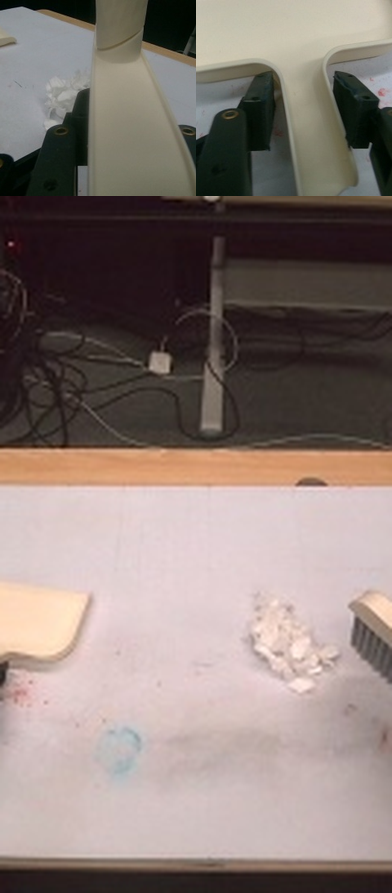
> Does the scraps near (x=63, y=95) or the point at (x=190, y=97) sit farther from the camera?
the point at (x=190, y=97)
> Okay, the point at (x=47, y=48) versus the point at (x=44, y=17): which one's closer to the camera?
the point at (x=47, y=48)
> Say which is more distant from the camera: the point at (x=79, y=109) or the point at (x=47, y=69).
the point at (x=47, y=69)
> How far does the point at (x=22, y=48) lie from the point of view of this shot (centimetres)?
38.7 cm
> Need depth of the point at (x=16, y=126) from the camera. Give it in centimetres.
22.4 cm
> Now find how far the scraps near (x=63, y=95) is from the point at (x=190, y=97). Give it in centimetres.
21.6 cm
